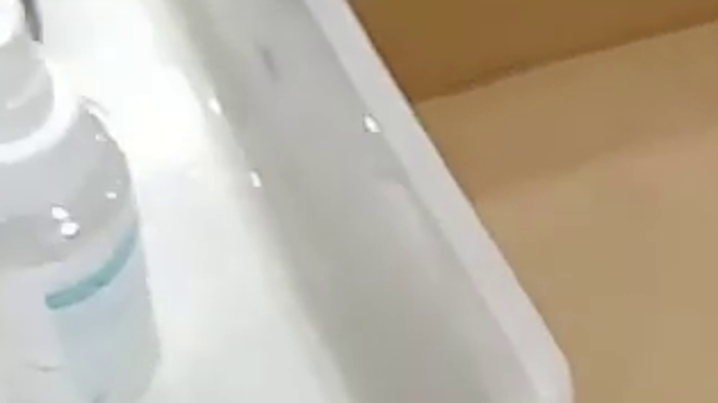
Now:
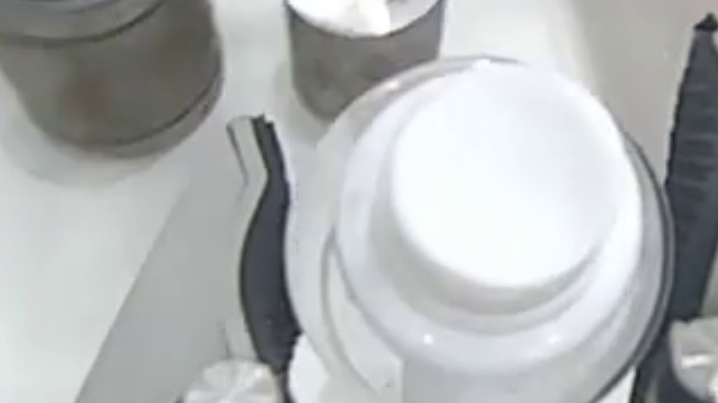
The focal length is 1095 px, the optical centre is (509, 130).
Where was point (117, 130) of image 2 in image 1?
out of view
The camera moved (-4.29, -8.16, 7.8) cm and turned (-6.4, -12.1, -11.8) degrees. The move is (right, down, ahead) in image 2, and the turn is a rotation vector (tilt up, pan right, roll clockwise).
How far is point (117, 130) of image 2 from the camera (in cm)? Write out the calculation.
Same point in image 1: out of view, so can't triangulate
Depth: about 25.6 cm
